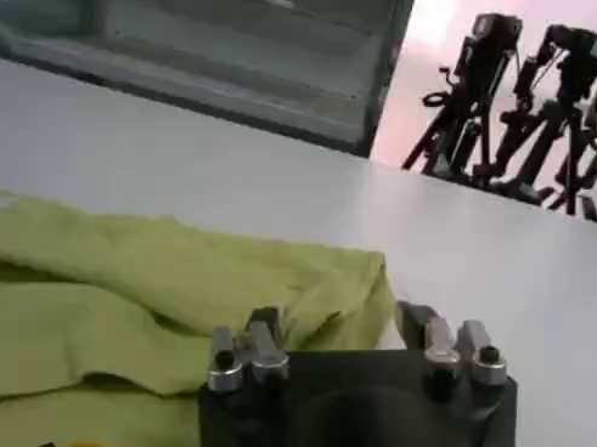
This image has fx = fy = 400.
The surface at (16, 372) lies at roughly 18 cm from the camera.
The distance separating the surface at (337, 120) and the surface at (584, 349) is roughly 82 cm.
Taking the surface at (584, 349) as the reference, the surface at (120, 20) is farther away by 107 cm.
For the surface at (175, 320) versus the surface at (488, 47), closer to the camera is the surface at (175, 320).
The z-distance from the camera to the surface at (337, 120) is 101 cm.
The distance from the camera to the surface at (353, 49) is 125 cm.
